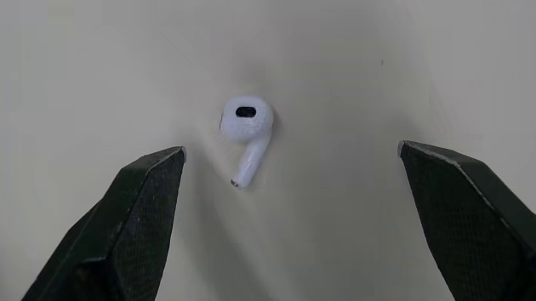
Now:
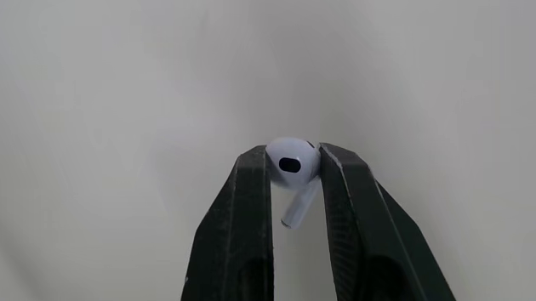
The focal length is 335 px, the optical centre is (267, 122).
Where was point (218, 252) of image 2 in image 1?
on the gripper
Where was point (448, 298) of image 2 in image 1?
on the gripper
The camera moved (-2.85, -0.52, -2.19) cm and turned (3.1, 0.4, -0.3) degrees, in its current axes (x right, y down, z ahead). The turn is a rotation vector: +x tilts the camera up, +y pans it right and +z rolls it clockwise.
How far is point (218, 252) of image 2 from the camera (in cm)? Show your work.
Same point in image 1: it moves with the camera, so can't triangulate
Estimated depth ~ 6.3 cm
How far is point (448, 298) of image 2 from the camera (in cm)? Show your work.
Same point in image 1: it moves with the camera, so can't triangulate
Estimated depth ~ 5.7 cm
